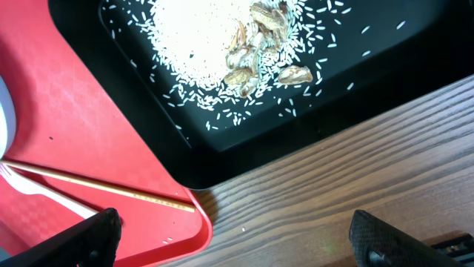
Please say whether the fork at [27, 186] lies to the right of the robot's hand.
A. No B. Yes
A.
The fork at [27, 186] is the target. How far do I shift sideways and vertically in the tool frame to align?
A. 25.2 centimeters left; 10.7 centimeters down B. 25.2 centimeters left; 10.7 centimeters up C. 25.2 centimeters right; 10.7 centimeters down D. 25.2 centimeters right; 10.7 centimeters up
A.
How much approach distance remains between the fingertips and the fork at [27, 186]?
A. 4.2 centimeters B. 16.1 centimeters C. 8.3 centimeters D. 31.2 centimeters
B.
